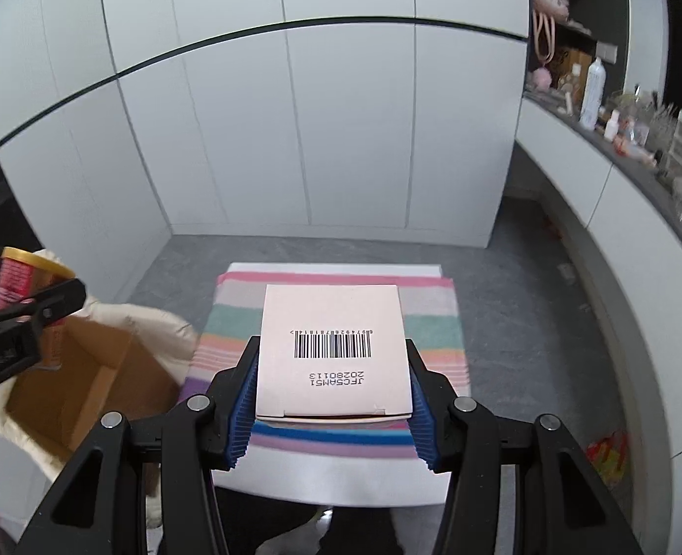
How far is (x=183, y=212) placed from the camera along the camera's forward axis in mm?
1530

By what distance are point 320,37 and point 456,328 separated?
3.432 ft

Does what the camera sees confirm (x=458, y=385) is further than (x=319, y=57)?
No

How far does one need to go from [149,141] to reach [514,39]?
5.573 ft

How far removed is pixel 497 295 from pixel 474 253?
27.8cm

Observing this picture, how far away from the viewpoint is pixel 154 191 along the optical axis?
4.698 ft

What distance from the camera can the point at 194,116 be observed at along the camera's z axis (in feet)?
3.62

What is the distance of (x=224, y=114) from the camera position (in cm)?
110.1

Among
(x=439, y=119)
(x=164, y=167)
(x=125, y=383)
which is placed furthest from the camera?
(x=164, y=167)

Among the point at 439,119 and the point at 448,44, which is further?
the point at 439,119

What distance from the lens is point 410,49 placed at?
32.99 inches

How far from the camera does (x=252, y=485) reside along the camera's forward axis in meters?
0.41

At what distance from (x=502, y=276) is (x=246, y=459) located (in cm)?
130.1

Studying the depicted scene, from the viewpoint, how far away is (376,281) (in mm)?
715

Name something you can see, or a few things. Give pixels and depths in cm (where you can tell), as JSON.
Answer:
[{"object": "small white table", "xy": [337, 484], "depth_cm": 41.4}, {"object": "open cardboard box", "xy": [80, 385], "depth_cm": 50.8}, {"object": "colourful bag", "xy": [610, 454]}, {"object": "flat white box", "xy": [334, 350], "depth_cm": 9.7}, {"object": "striped cloth", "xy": [430, 335], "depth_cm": 60.2}]

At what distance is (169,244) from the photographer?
62.91 inches

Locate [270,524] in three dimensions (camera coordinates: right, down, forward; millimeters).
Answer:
(-196, 731, 656)

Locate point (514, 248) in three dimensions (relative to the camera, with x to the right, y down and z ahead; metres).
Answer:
(0.927, -0.146, 1.425)
